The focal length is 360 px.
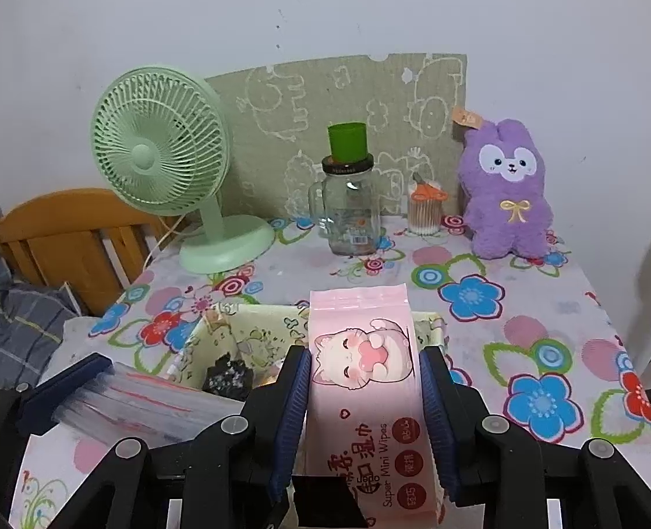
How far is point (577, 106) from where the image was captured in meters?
0.45

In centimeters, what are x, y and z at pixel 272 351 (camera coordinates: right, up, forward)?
(-4.7, -7.6, 31.0)

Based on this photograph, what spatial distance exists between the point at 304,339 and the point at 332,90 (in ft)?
1.40

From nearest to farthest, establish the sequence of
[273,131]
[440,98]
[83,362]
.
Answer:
[83,362] < [440,98] < [273,131]

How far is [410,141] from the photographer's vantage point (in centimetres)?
56.2

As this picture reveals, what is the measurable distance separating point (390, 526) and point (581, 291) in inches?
17.12

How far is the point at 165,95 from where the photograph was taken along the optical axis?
369 millimetres

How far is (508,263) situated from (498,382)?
0.710 ft

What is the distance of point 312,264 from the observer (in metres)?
0.53

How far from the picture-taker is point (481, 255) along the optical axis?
0.48 meters

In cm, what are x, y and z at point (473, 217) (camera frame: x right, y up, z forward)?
(21.1, 6.8, 48.3)

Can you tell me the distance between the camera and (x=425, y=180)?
0.59 m

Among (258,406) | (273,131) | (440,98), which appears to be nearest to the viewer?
(258,406)

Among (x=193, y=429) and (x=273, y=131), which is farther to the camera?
(x=273, y=131)

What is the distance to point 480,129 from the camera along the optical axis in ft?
1.61

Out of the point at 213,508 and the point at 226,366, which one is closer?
the point at 213,508

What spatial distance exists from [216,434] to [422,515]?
6.6cm

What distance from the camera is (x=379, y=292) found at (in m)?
0.14

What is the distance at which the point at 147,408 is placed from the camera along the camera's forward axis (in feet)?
0.39

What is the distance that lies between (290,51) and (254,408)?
577mm

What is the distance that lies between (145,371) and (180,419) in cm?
32.2

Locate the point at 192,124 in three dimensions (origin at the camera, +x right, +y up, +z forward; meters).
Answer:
(-0.164, 0.168, 0.391)

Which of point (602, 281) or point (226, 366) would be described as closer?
point (226, 366)
